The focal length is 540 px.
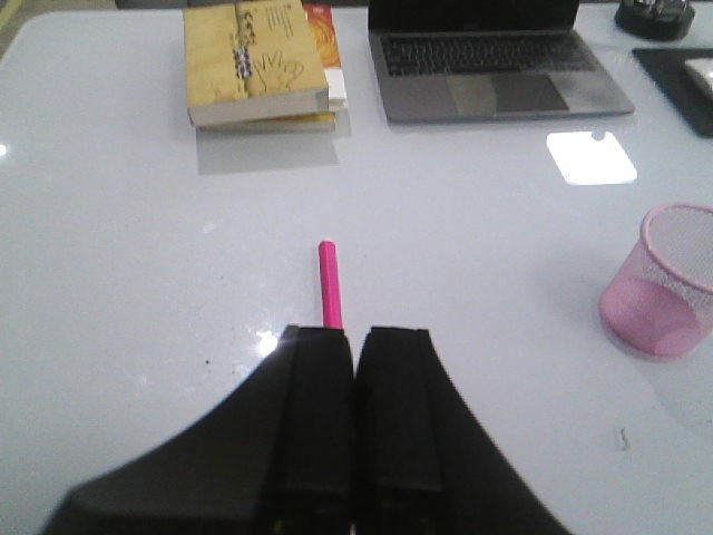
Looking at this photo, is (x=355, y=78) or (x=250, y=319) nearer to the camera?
(x=250, y=319)

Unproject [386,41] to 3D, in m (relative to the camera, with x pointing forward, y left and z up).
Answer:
(0.741, -0.039, 0.271)

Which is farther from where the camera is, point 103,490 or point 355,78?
point 355,78

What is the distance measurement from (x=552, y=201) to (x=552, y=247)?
6.5cm

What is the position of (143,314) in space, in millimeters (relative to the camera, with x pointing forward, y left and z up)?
(453, 177, -59)

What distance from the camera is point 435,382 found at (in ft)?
0.317

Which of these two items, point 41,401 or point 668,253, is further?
point 668,253

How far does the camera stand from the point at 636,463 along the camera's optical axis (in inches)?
15.23

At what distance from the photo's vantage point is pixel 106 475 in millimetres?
68

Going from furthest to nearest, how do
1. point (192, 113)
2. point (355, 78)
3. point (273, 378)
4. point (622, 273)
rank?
1. point (355, 78)
2. point (192, 113)
3. point (622, 273)
4. point (273, 378)

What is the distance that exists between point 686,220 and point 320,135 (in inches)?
14.45

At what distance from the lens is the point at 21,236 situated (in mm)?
503

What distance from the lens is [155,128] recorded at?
61.3 centimetres

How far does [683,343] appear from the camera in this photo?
16.65 inches

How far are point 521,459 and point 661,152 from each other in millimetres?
412

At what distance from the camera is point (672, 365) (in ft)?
1.440

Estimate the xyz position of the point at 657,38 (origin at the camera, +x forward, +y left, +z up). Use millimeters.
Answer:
(792, -432, 294)

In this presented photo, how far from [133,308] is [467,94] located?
0.447 metres

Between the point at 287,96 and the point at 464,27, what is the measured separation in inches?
13.42

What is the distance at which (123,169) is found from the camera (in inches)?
22.33

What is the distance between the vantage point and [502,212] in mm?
547

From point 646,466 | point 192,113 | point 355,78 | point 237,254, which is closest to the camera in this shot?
point 646,466

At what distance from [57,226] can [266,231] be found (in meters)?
0.193
